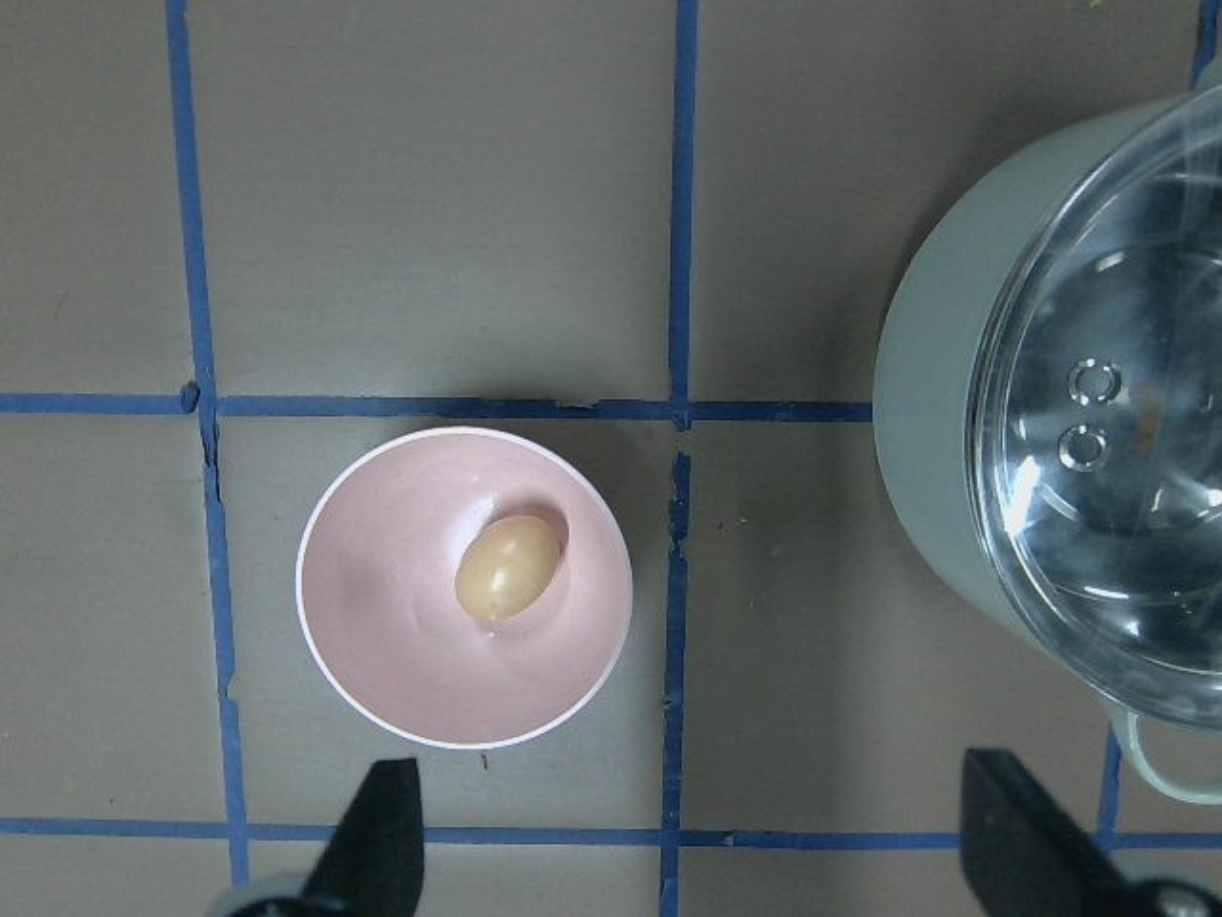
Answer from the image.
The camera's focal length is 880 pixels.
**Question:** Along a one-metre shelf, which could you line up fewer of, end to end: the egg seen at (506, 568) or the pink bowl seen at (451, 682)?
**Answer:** the pink bowl

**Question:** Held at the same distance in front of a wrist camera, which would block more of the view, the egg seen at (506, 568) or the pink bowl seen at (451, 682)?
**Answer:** the pink bowl

